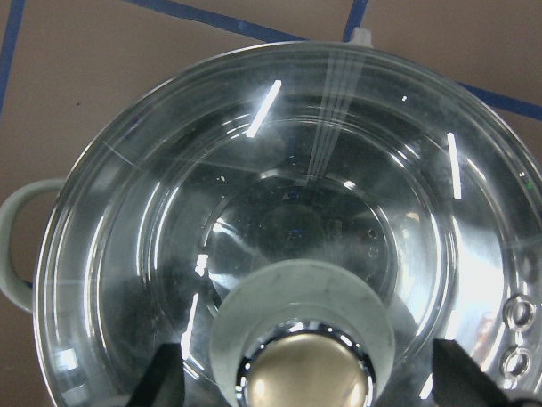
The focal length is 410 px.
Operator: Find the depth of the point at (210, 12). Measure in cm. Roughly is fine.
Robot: 30 centimetres.
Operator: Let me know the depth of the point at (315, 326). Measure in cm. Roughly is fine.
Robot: 14 centimetres.
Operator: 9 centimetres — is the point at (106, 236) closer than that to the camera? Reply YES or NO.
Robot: NO.
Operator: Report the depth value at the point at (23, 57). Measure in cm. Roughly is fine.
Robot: 31 centimetres.
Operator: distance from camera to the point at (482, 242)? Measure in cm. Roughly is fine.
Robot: 21 centimetres.
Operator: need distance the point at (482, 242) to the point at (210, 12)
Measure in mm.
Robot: 237 millimetres.
